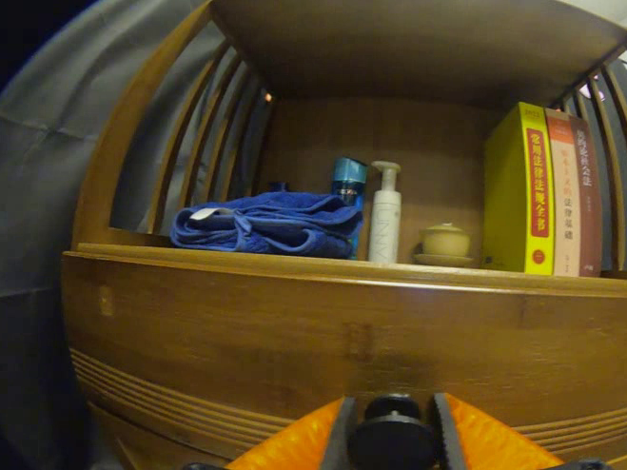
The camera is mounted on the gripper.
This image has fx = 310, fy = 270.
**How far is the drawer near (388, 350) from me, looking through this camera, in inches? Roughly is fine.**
5 inches

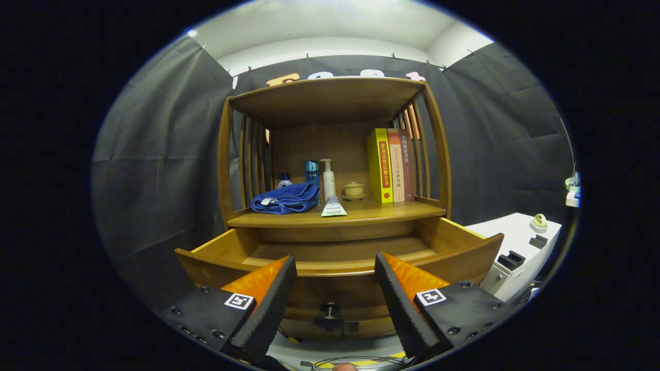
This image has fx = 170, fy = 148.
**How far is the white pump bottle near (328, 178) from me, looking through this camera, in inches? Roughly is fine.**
26 inches

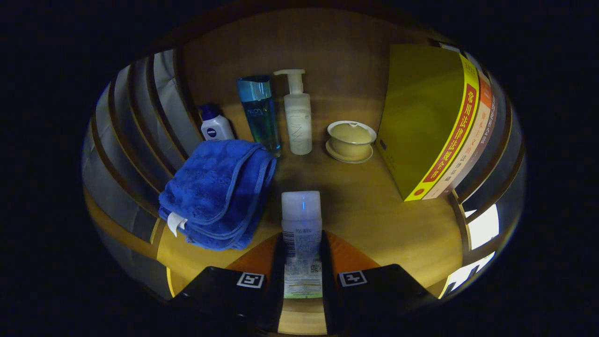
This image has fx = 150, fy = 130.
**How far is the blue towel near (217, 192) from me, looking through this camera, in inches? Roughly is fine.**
6 inches

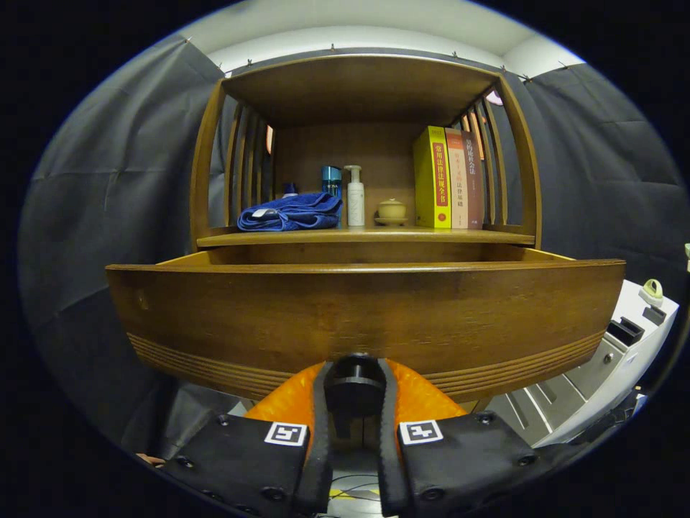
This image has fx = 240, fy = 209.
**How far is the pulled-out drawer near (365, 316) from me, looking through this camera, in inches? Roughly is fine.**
6 inches

